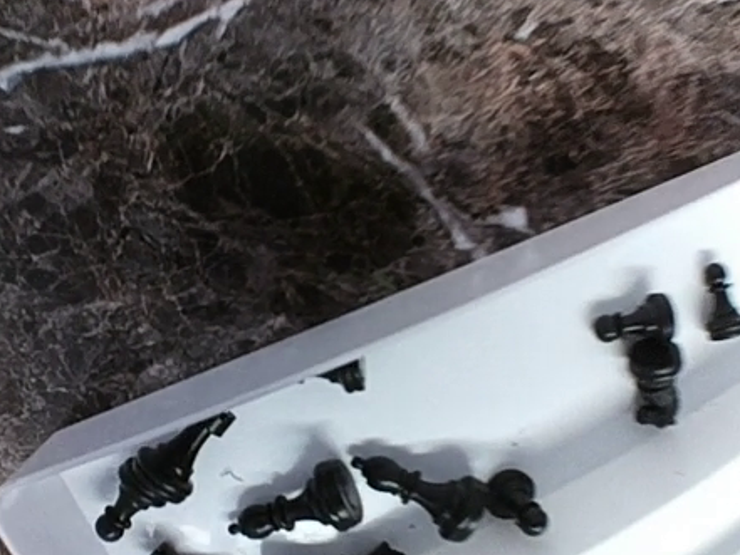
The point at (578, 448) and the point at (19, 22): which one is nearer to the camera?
point at (19, 22)
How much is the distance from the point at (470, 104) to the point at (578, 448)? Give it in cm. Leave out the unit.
10.7
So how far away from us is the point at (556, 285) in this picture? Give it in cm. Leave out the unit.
15.6
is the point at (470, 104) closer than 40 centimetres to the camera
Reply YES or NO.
YES
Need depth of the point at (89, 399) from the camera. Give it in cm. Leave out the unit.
14.2
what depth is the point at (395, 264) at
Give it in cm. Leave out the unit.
15.1
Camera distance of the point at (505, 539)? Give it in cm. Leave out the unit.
15.3
